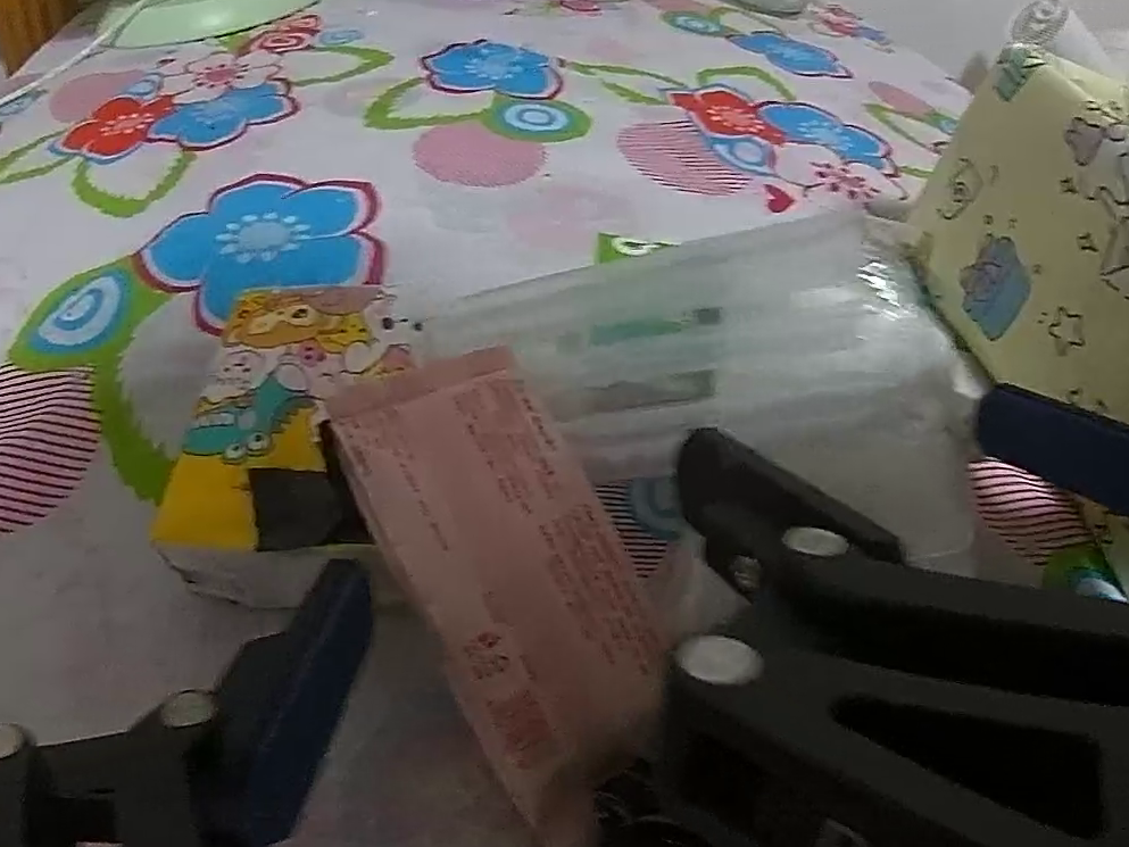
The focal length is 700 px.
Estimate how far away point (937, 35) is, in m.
0.698
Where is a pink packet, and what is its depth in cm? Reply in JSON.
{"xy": [519, 595], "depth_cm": 11.3}
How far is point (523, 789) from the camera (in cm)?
10.4
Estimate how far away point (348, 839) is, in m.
0.101
